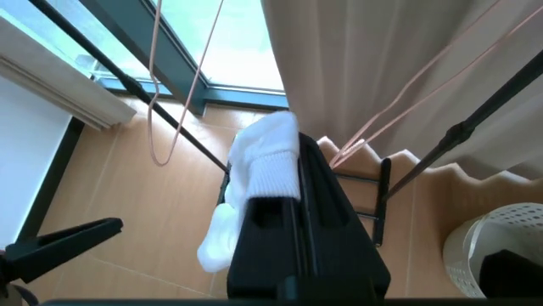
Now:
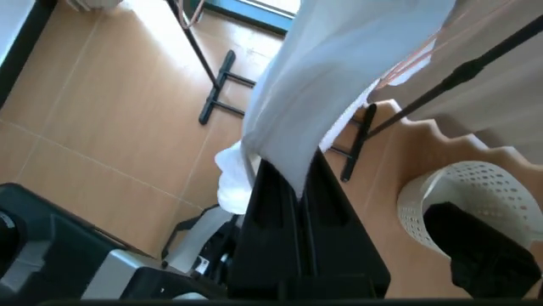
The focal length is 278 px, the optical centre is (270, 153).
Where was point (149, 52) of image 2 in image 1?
[164, 152]
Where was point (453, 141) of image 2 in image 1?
[486, 181]
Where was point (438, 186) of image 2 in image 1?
[485, 234]
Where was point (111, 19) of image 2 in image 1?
[129, 130]
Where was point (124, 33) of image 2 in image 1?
[140, 140]
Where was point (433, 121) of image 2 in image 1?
[455, 164]
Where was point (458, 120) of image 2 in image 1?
[484, 160]
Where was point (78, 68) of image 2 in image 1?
[103, 179]
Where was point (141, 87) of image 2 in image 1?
[159, 185]
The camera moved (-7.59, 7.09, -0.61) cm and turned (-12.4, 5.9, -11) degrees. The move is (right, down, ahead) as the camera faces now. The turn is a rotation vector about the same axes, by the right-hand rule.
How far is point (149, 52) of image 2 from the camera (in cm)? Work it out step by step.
Same point in image 1: (164, 152)
Lens distortion: small
With the camera's turn undone = (164, 152) rotated by (12.4, -5.9, 11) degrees = (134, 65)
Shift in x = 134 - 149 = -15 px
Pixels from centre = 134 - 270 = -136 px
Depth = (focal length · move right - pixels from centre · move ahead) / shift = (278 · (-7.59) - (-136) · (-0.61)) / (-15) = (-2110.02 - 82.96) / (-15) = -2192.98 / (-15) = 146.2 cm
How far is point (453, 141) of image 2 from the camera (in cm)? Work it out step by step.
Same point in image 1: (486, 181)
Lens distortion: small
With the camera's turn undone = (486, 181) rotated by (12.4, -5.9, 11) degrees = (438, 156)
Shift in x = 438 - 453 = -15 px
Pixels from centre = 438 - 270 = 168 px
Depth = (focal length · move right - pixels from centre · move ahead) / shift = (278 · (-7.59) - 168 · (-0.61)) / (-15) = (-2110.02 - (-102.48)) / (-15) = -2007.54 / (-15) = 133.8 cm
